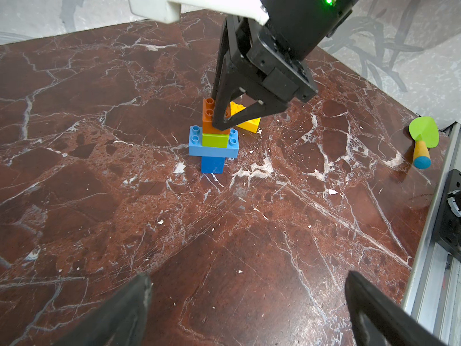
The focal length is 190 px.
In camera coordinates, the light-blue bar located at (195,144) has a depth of 243 mm.
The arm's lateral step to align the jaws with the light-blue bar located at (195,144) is 65 mm left.
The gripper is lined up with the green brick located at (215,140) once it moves 40 mm left and 13 mm up.
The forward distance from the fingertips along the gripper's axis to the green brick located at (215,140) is 164 mm.
